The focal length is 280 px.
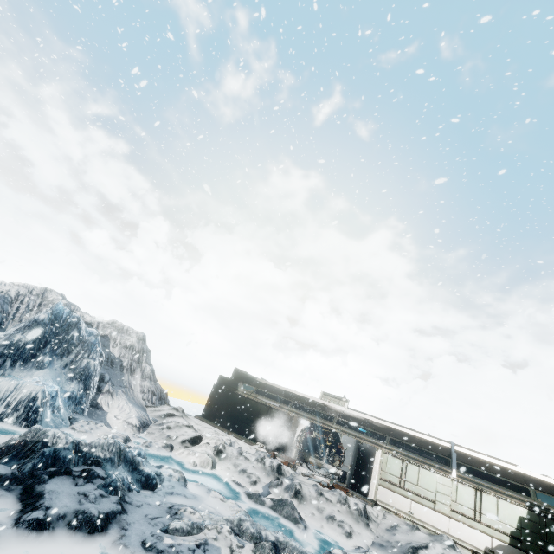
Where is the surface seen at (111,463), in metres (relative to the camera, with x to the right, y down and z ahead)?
(-5.54, 6.23, 9.26)

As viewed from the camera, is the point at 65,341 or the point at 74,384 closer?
the point at 74,384

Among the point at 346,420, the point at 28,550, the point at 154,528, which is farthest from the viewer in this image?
the point at 346,420

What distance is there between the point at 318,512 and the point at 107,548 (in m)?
10.3

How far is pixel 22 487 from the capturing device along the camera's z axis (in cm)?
720

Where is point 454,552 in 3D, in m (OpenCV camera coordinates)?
(7.86, 12.18, 12.24)

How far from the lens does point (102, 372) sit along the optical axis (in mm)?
18703

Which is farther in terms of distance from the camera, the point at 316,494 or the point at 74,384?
the point at 74,384

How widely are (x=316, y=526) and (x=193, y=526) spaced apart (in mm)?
7228

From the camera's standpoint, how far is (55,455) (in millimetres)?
8242

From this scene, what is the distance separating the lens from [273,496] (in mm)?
13922

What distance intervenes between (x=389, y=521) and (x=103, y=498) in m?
14.6

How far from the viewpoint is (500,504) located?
46.6ft

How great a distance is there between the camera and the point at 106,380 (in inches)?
720

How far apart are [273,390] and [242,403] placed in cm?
314

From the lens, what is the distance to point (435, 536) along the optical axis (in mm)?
13164

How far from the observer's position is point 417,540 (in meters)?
12.8

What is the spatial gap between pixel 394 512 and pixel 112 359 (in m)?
20.9

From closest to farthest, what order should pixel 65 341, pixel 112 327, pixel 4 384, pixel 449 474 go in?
pixel 4 384 → pixel 449 474 → pixel 65 341 → pixel 112 327

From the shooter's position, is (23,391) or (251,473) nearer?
(23,391)

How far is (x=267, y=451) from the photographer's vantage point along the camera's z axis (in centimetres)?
1939

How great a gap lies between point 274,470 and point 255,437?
5.36 meters

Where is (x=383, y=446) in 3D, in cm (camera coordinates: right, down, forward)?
(687, 1087, 1780)
